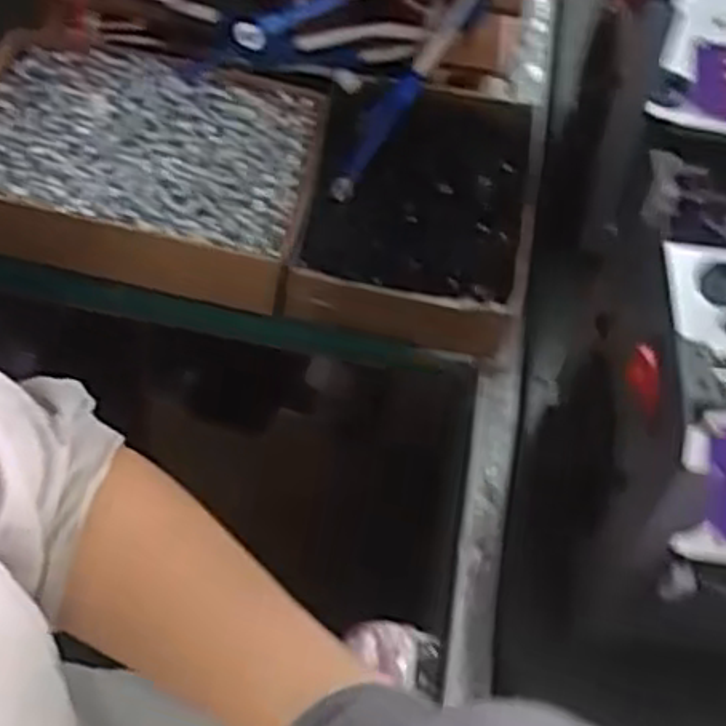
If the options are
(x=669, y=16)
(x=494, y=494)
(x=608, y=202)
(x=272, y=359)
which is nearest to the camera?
(x=669, y=16)

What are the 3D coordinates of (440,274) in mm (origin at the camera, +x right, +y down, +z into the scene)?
(45, -51, 613)

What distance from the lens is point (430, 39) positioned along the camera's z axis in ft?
2.136

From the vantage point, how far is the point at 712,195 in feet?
2.069

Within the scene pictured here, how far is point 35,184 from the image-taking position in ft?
1.965

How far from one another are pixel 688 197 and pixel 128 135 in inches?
13.25

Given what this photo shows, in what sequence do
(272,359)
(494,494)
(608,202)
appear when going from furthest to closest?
1. (272,359)
2. (608,202)
3. (494,494)

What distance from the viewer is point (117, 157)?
0.626 meters

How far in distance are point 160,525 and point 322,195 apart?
259 mm

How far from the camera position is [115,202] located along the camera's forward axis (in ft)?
1.999

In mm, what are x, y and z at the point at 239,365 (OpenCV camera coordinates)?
(-129, 3, 1082)

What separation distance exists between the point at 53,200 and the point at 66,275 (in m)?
0.048

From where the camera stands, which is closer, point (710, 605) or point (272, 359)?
point (710, 605)

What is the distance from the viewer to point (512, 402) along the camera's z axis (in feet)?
2.011

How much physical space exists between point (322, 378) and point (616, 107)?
537 mm

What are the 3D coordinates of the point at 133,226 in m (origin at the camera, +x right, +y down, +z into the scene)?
(-0.131, -0.078, 0.592)

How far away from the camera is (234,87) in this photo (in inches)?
25.97

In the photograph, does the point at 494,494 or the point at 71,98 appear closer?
the point at 494,494

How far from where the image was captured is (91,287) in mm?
624

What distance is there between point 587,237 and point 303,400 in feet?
1.605

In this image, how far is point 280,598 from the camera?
1.375ft

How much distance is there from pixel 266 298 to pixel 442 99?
184 mm

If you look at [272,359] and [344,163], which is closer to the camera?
[344,163]
